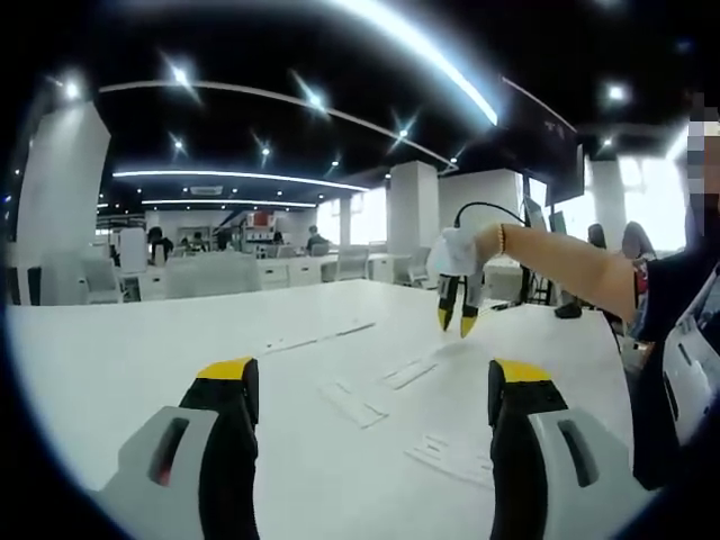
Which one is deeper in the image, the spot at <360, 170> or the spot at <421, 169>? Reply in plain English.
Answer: Comparing the spot at <360, 170> and the spot at <421, 169>, the more distant object is the spot at <360, 170>.
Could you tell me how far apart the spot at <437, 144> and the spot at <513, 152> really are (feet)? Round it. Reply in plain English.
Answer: The spot at <513, 152> lies at a distance from the spot at <437, 144> of about 12 ft.
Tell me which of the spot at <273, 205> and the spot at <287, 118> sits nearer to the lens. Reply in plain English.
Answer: From the camera's viewpoint, the closer of the spot at <273, 205> and the spot at <287, 118> is the spot at <287, 118>.
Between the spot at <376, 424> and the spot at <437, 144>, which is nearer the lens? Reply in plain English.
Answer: In this photo, of the spot at <437, 144> and the spot at <376, 424>, the one closer to the camera is the spot at <376, 424>.
